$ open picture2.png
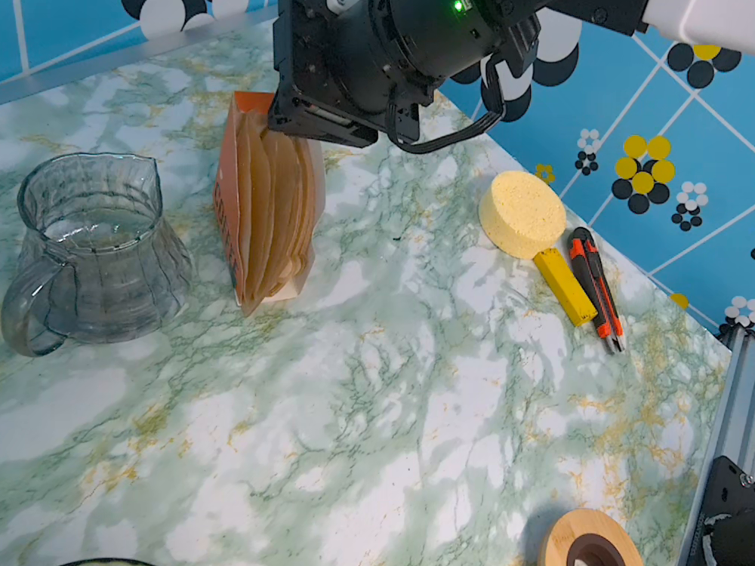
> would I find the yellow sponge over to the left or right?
Right.
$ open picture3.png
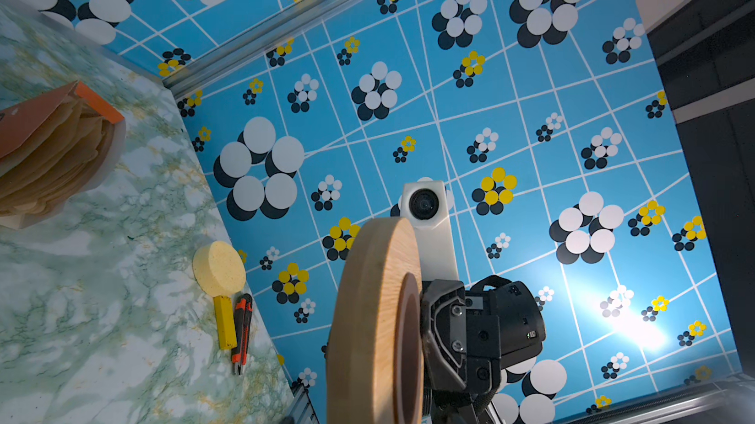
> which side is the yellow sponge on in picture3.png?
Left.
